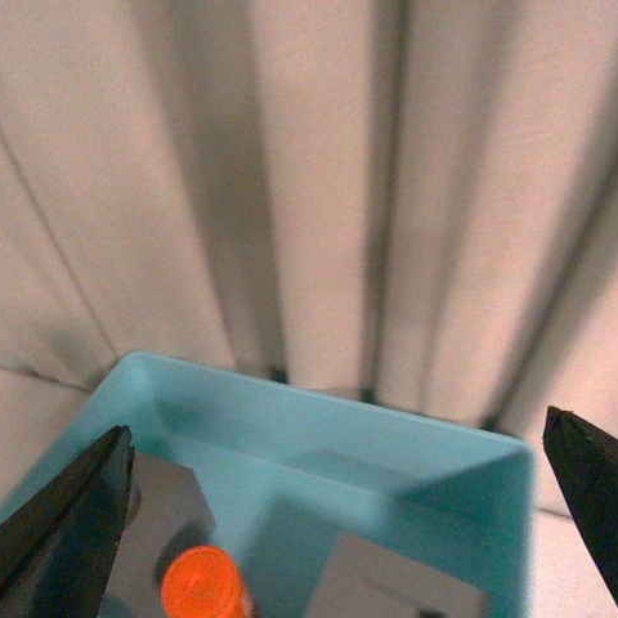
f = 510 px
**Fingertips to the box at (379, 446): how far? A rough figure will do.**
Distance is 27 cm.

**Work out how the tool tip must move in its own frame to touch the orange cylinder. A rough figure will do.**
The move is 5 cm to the left, 21 cm down and 10 cm forward.

